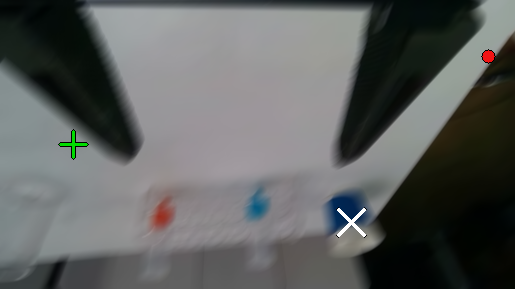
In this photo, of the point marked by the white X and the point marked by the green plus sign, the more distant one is the point marked by the white X.
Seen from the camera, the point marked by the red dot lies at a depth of 11 inches.
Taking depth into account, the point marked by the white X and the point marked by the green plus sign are 16 inches apart.
